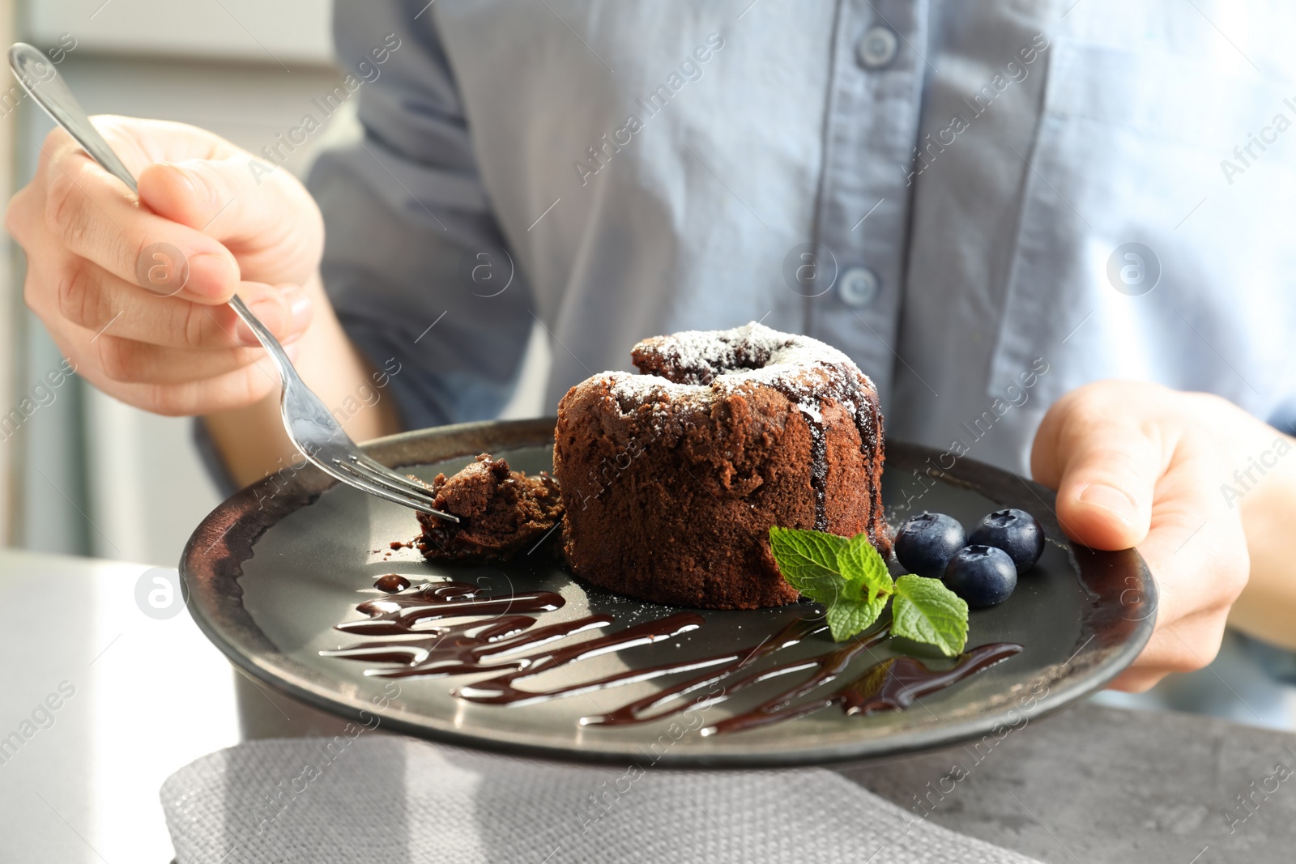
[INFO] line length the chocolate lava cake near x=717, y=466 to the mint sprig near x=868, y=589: 1.8 in
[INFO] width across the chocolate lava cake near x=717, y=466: 3.0 in
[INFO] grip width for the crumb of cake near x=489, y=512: 1.4 in
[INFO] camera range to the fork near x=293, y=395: 14.2 in
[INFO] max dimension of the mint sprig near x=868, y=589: 1.8 in
